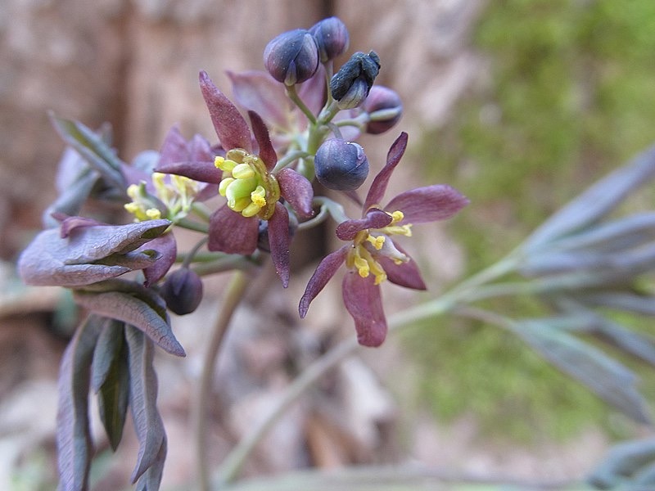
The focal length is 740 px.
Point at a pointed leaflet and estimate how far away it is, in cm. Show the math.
Pixel: (145, 403)
Endpoints: (137, 329), (150, 466)
Size in pixels = sqrt((150 - 137)**2 + (466 - 329)**2) = 138 px
True size ~ 1.2 cm
Depth = focal length * true size / size in pixels = 740 * 1.2 / 138 = 6.4 cm
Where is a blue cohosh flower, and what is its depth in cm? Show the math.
Pixel: (381, 248)
Endpoints: (346, 308), (405, 133)
Size in pixels = sqrt((405 - 346)**2 + (308 - 133)**2) = 185 px
True size ~ 1.7 cm
Depth = focal length * true size / size in pixels = 740 * 1.7 / 185 = 6.8 cm
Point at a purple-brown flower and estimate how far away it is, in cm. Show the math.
Pixel: (252, 185)
Endpoints: (205, 72), (283, 285)
Size in pixels = sqrt((283 - 205)**2 + (285 - 72)**2) = 227 px
True size ~ 2.0 cm
Depth = focal length * true size / size in pixels = 740 * 2.0 / 227 = 6.5 cm
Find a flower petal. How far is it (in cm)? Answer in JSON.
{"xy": [428, 204], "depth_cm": 7.0}
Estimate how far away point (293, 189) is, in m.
0.062
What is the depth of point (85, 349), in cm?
7.3
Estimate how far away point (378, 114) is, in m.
0.074
